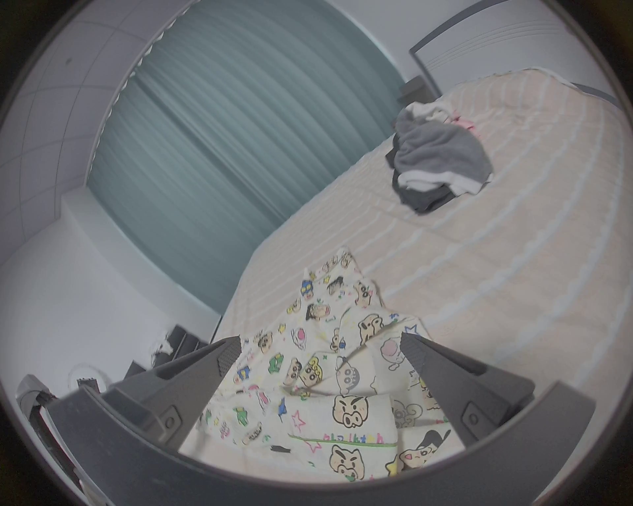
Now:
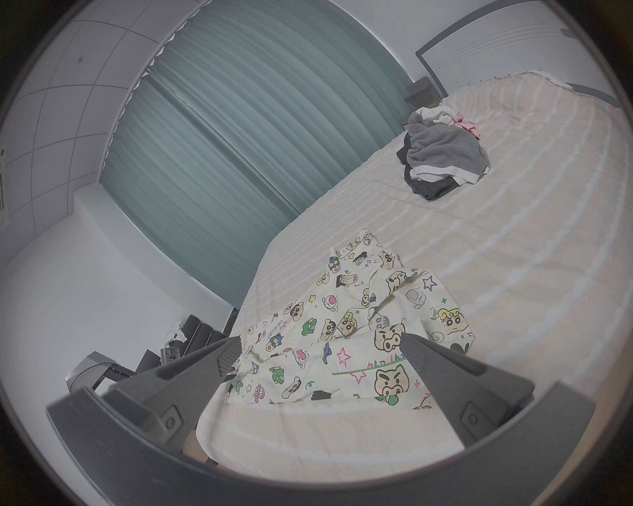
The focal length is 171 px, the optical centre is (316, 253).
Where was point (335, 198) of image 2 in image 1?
[319, 205]
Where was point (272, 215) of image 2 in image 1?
[257, 221]
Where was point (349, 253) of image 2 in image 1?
[324, 276]
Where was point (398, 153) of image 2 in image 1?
[387, 156]
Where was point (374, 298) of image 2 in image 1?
[343, 345]
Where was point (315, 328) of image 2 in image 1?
[281, 367]
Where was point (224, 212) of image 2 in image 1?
[208, 219]
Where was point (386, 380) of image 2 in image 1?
[342, 459]
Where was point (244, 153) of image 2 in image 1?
[227, 157]
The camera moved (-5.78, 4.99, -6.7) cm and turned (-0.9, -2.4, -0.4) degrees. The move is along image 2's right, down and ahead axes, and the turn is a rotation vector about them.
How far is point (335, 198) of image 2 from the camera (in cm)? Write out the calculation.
In image 1: (319, 205)
Lens distortion: small
Corrected for the turn = (319, 205) rotated by (0.9, 2.4, 0.4) degrees = (327, 202)
Shift in x = 327 - 335 = -8 px, too small to triangulate
Depth ≈ 102.1 cm
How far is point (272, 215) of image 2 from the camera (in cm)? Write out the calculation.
In image 1: (257, 221)
Lens distortion: small
Corrected for the turn = (257, 221) rotated by (0.9, 2.4, 0.4) degrees = (265, 218)
Shift in x = 265 - 272 = -7 px, too small to triangulate
Depth ≈ 165.6 cm
